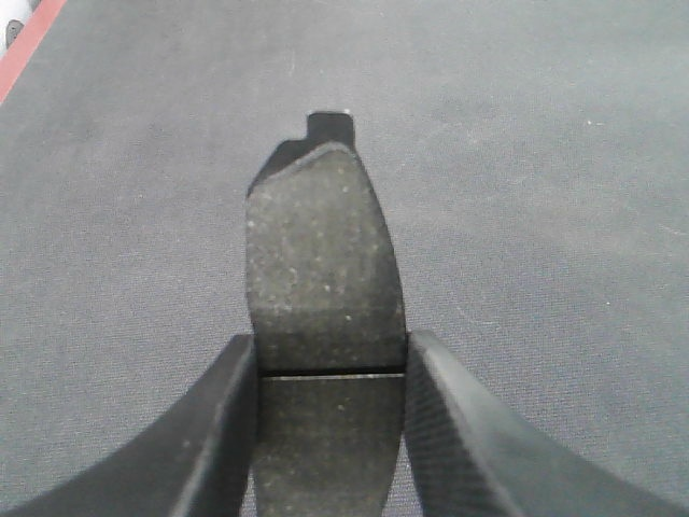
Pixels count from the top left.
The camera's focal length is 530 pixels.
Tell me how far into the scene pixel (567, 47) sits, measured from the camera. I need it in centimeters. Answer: 62.2 cm
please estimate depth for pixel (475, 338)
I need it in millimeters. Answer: 374 mm
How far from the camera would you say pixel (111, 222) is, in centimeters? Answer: 47.6 cm
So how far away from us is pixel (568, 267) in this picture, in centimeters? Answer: 40.9 cm
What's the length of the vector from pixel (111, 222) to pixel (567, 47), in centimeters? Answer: 53.4 cm
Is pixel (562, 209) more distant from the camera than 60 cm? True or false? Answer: false
